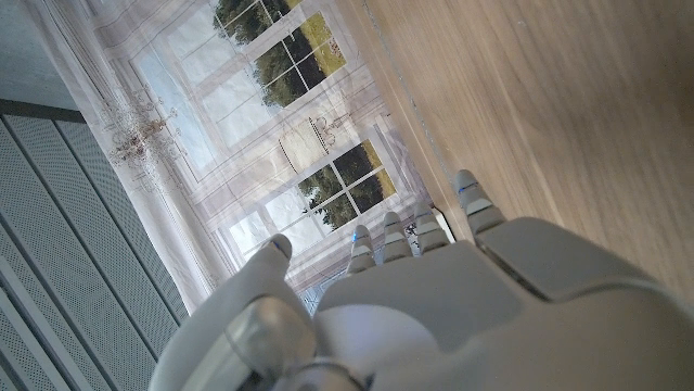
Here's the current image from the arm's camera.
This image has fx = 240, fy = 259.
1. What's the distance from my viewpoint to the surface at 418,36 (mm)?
Approximately 272 mm.
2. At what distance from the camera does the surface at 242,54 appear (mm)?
Approximately 684 mm.
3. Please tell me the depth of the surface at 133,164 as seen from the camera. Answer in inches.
Approximately 30.0 in.
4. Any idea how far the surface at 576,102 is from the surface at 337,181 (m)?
Approximately 0.585 m.
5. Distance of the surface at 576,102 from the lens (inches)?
Approximately 5.1 in.
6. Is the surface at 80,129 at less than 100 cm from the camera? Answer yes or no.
No.
